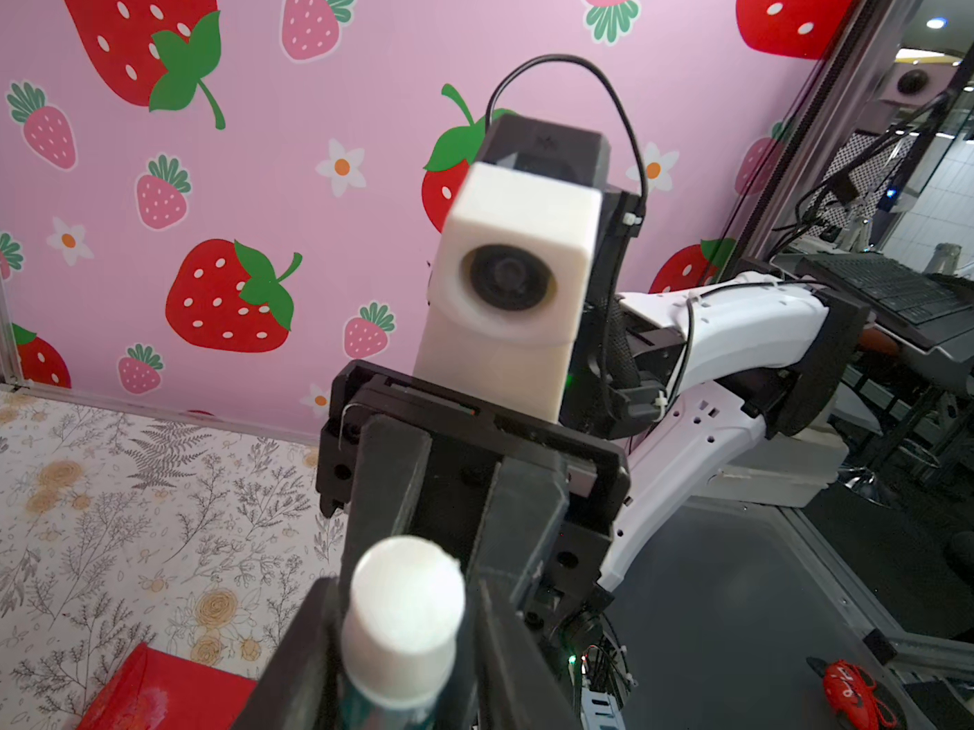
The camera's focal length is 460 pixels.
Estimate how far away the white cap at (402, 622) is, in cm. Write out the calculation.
True size ≈ 1.6 cm
Edges: (347, 612), (456, 633)
Apparent size = √((456 − 347)² + (633 − 612)²) = 111 px
Distance = focal length × true size / apparent size = 460 × 1.6 / 111 = 6.6 cm
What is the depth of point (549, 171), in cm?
11.6
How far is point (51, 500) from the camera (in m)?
0.520
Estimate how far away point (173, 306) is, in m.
0.644
